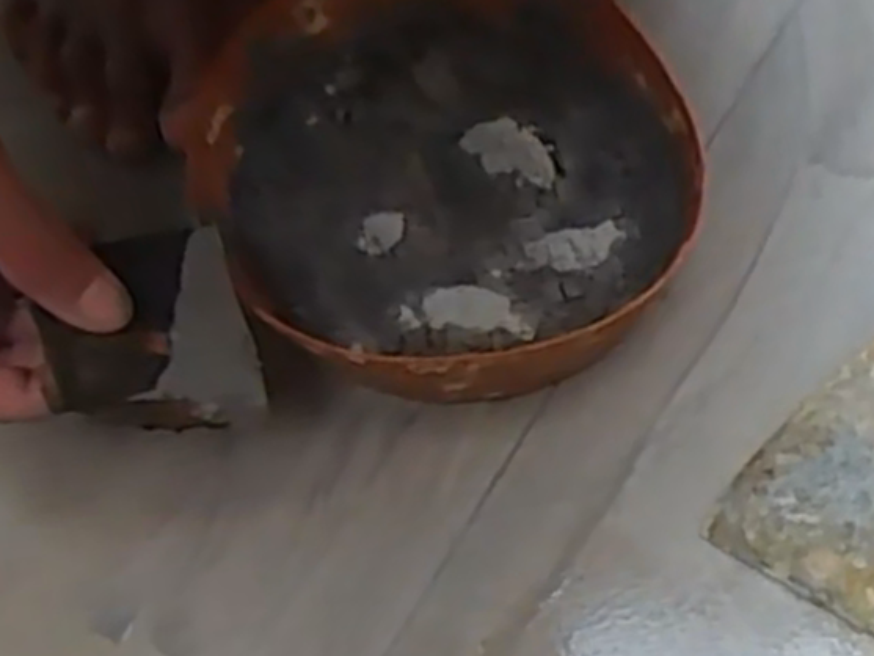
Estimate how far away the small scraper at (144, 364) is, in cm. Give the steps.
Edge pixels: (37, 334), (250, 334)
Real size ~ 6.5 cm
Size in the image = 250 - 37 = 213 px
Focal length ~ 1170 px
Depth = focal length * real size / size in the image = 1170 * 6.5 / 213 = 35.7 cm
